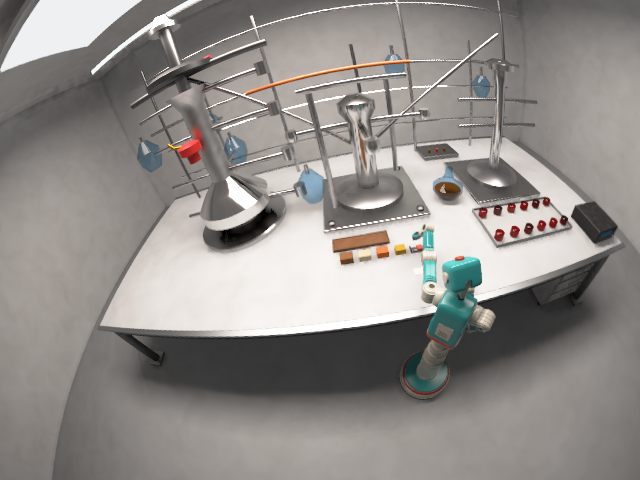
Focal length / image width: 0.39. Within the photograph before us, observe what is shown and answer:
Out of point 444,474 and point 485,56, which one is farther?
point 485,56

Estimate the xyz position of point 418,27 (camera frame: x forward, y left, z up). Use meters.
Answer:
(2.903, -1.693, 3.652)

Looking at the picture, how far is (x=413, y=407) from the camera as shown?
4.906ft

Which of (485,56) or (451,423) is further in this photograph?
(485,56)

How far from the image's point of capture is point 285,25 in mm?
2983

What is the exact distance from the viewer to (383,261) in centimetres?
156.0

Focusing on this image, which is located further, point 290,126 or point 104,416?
point 290,126

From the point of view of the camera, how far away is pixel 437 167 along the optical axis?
7.437 ft

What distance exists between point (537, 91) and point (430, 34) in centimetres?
251.3

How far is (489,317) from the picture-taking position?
2.811 ft

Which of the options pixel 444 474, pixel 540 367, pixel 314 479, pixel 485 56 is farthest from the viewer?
pixel 485 56

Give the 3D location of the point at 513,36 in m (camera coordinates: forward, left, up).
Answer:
(2.588, -3.822, 4.019)

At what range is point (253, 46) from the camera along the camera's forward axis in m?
1.268

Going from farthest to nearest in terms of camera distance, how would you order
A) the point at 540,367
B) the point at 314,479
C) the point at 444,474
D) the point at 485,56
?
the point at 485,56, the point at 540,367, the point at 314,479, the point at 444,474

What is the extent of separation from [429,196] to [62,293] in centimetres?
517.8

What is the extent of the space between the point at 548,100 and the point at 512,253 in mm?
4394

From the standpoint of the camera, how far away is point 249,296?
159.2cm

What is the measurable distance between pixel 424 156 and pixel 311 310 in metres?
2.007

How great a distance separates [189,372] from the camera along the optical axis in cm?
208.2

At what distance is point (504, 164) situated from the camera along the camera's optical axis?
2.030 m

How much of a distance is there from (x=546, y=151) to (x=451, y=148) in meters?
3.335

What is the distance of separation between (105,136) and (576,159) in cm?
908.5

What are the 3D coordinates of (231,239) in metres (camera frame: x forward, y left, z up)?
(2.022, 0.755, 0.004)
